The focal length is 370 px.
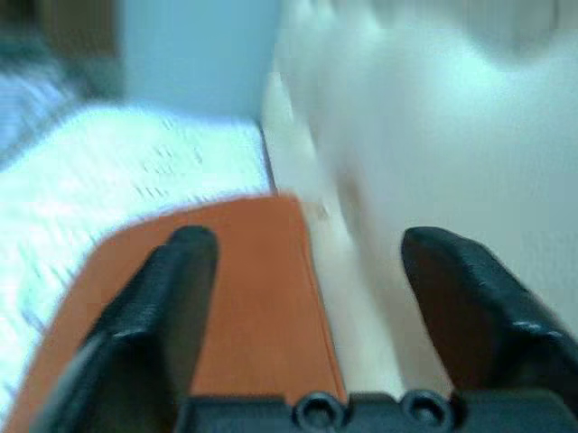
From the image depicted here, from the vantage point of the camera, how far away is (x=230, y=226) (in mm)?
349

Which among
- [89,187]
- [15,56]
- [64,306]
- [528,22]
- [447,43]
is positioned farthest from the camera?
[15,56]

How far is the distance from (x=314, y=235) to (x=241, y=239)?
67 mm

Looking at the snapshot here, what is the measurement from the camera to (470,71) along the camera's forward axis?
0.517ft

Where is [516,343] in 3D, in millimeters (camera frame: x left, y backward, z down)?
(-38, -62, 22)

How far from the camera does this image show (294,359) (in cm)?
25.5

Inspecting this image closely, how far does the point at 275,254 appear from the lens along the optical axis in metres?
0.329

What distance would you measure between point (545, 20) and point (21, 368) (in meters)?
0.431

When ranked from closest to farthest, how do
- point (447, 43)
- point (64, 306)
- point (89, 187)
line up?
point (447, 43) < point (64, 306) < point (89, 187)

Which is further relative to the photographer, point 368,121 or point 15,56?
point 15,56

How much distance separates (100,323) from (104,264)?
32.4 centimetres

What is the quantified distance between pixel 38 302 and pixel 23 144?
1.280 feet

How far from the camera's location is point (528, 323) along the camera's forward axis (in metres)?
0.062

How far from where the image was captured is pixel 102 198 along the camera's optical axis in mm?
558

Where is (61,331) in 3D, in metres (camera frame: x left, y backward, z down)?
(0.191, -0.307, 0.099)

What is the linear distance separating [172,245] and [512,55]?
0.141 metres

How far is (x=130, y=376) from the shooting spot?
61mm

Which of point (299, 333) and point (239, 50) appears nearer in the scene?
point (299, 333)

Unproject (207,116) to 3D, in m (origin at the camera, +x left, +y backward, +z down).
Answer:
(0.203, -0.905, -0.239)

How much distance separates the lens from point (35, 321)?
1.176 ft

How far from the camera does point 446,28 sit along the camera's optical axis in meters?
0.181

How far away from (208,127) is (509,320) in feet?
2.809

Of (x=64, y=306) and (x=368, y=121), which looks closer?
(x=368, y=121)
